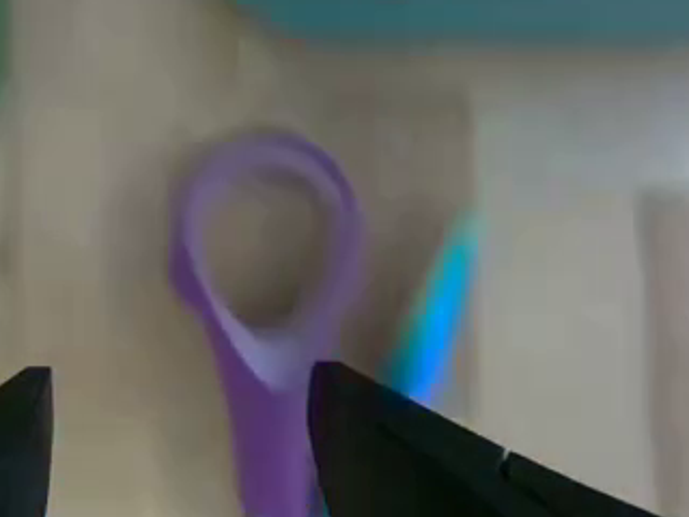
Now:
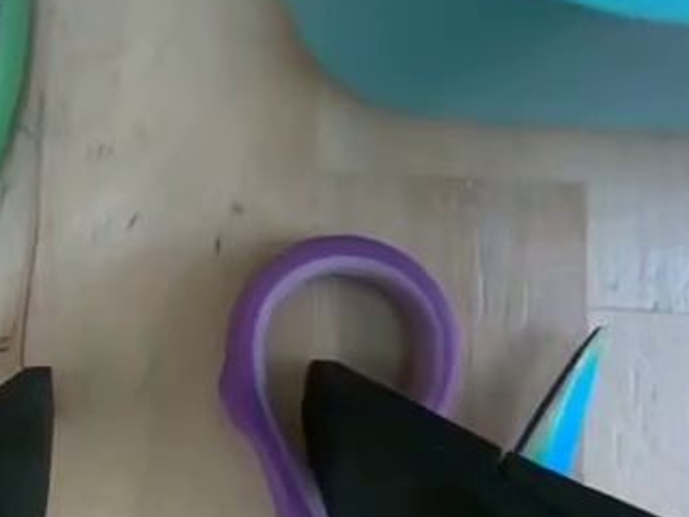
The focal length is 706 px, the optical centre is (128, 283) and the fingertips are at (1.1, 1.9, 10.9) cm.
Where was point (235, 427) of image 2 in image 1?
[184, 306]
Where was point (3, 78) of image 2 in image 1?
out of view
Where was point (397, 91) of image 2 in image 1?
[293, 22]
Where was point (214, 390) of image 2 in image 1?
[166, 277]
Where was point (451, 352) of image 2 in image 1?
[355, 229]
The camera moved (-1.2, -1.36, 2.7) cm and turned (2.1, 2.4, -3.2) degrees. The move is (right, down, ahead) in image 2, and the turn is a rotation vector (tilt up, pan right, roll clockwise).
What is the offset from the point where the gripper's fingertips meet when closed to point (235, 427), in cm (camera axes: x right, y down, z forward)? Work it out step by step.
Same point in image 1: (184, 306)
Lens distortion: small
Without the rotation = (184, 306) rotated by (-2.1, -2.4, 3.2) degrees = (152, 334)
Shift in y = 334 - 427 = -93 px
Pixels from centre = 334 - 283 = 51 px
Depth = (focal length * move down - pixels from centre * move ahead) / shift = (706 * (-1.36) - 51 * 2.7) / (-93) = (-960.16 - 137.7) / (-93) = -1097.86 / (-93) = 11.8 cm
Right of the camera = (x - centre x) * depth / focal length = (235 - 128) * 11.8 / 706 = 1.8 cm
Down from the camera = (y - centre y) * depth / focal length = (427 - 283) * 11.8 / 706 = 2.4 cm
From the fingertips = (right, down, depth) - fingertips = (1.8, 2.4, 11.8) - (1.1, 1.9, 10.9) = (0.7, 0.5, 0.9) cm
Between the fingers? maybe
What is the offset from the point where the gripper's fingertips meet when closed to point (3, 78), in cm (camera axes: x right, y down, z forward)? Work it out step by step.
Same point in image 1: out of view, so can't triangulate
Depth ≈ 10.8 cm
Right of the camera = (x - centre x) * depth / focal length = (3 - 128) * 10.8 / 706 = -1.9 cm
Down from the camera = (y - centre y) * depth / focal length = (78 - 283) * 10.8 / 706 = -3.1 cm
From the fingertips = (right, down, depth) - fingertips = (-1.9, -3.1, 10.8) - (1.1, 1.9, 10.9) = (-3.0, -5.0, -0.1) cm
Between the fingers? no
